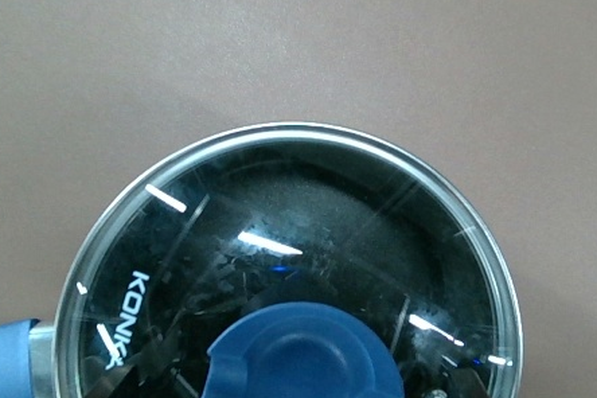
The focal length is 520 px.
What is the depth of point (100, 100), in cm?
26.8
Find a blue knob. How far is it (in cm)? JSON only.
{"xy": [304, 383], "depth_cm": 15.3}
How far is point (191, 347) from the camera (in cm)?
18.4
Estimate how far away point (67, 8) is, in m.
0.266
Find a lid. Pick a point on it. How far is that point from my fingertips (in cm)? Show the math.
Where the fingertips would meet: at (295, 377), depth ≈ 16.4 cm
Lid: at (262, 215), depth ≈ 19.7 cm
Forward = object depth − fingertip depth = 19.7 − 16.4 = 3.3 cm
Right of the fingertips ≈ -1.4 cm
Down from the fingertips ≈ -4.9 cm
Total distance = √(forward² + right² + down²) = √(3.3² + (-1.4)² + (-4.9)²) = 6.1 cm
